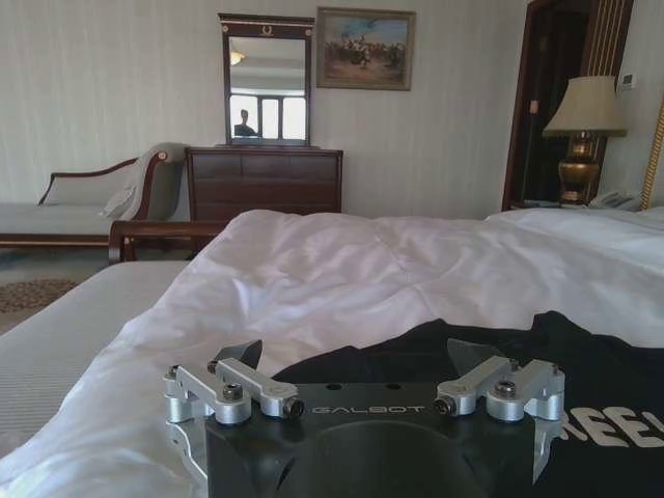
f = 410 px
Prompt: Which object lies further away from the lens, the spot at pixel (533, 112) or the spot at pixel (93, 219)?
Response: the spot at pixel (533, 112)

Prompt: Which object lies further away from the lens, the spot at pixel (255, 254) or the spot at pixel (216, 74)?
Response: the spot at pixel (216, 74)

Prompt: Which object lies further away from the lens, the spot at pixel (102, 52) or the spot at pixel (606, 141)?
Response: the spot at pixel (102, 52)

